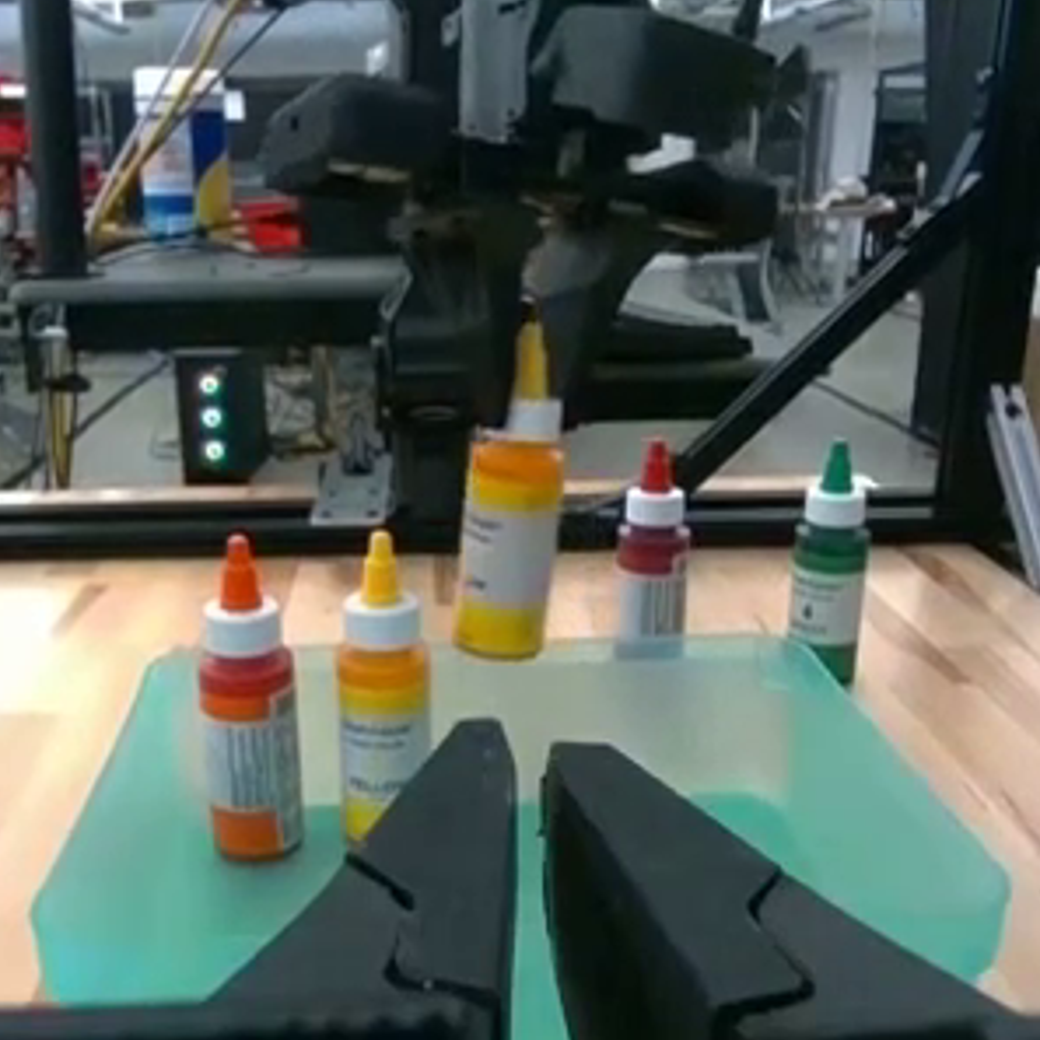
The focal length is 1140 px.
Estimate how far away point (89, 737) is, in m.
0.564
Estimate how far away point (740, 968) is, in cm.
6.3
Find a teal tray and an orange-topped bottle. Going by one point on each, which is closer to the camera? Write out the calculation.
Teal tray: pixel (723, 709), depth ≈ 50.1 cm
Orange-topped bottle: pixel (250, 702), depth ≈ 42.3 cm
Compare the depths: 42.3 < 50.1
Answer: orange-topped bottle
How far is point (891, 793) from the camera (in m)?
0.393
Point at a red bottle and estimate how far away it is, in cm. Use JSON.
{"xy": [653, 534], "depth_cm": 56.0}
